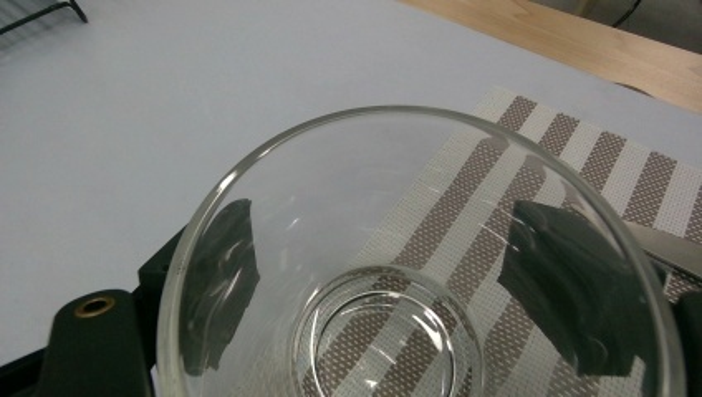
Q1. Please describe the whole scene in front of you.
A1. My dark gripper fingers are on either side of a clear, round glass container seen from above. Beneath and behind it is a pale grey surface with a brown and off-white striped woven mat on the right. A light wood surface shows at the top right, and part of a thin black object is visible in the top left corner.

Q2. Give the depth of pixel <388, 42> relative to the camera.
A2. Its depth is about 22.8 cm.

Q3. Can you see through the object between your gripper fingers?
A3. Yes, it's see-through.

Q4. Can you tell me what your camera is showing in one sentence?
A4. A clear, round glass container is between my dark gripper fingers, above a pale tabletop with a striped mat on it.

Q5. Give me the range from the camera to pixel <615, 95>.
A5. I'd say 19.5 cm.

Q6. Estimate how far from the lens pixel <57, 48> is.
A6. That's 23.7 cm.

